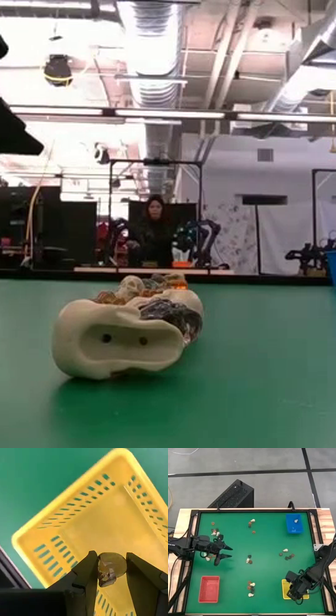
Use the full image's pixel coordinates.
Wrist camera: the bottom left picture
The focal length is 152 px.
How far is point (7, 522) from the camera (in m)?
0.200
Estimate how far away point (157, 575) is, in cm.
6.8
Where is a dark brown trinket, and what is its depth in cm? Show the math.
Position in the image: (111, 567)
Edge pixels: (112, 552), (112, 584)
Apparent span = 584 - 552 = 32 px
Actual span ≈ 2.0 cm
Distance = focal length · actual span / apparent span = 152 · 2.0 / 32 = 9.5 cm
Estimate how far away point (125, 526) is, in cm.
15.3
